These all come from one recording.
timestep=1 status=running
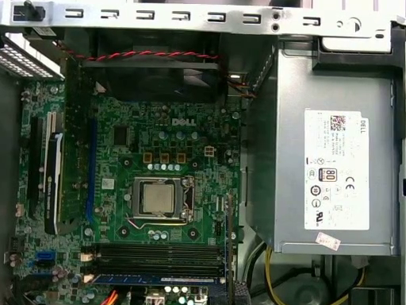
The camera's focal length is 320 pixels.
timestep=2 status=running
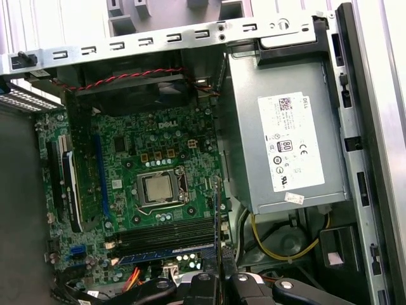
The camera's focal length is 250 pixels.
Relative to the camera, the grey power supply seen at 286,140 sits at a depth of 21 cm.
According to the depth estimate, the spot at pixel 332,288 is 28 cm from the camera.
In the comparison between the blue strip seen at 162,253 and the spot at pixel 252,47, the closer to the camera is the spot at pixel 252,47.
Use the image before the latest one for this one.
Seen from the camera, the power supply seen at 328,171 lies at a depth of 20 cm.
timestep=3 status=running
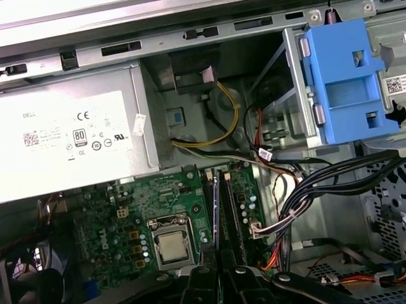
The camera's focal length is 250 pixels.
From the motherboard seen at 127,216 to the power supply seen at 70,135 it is 17 cm.
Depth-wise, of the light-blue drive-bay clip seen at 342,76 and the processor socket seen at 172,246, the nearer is the light-blue drive-bay clip.
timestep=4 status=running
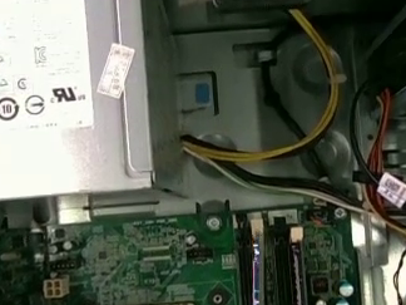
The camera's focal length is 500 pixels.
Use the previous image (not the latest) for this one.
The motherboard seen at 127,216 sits 32 cm from the camera.
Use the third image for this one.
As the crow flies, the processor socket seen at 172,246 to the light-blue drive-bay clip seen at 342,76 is 25 cm.
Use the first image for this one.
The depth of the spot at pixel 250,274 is 33 cm.
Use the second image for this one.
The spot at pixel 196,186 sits 34 cm from the camera.
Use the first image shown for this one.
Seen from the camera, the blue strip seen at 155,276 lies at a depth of 33 cm.
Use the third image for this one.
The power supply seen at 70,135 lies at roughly 18 cm from the camera.
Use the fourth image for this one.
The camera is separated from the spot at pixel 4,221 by 29 cm.
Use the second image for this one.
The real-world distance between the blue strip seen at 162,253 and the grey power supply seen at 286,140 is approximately 22 cm.
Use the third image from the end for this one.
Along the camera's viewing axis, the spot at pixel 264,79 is 21 cm out.
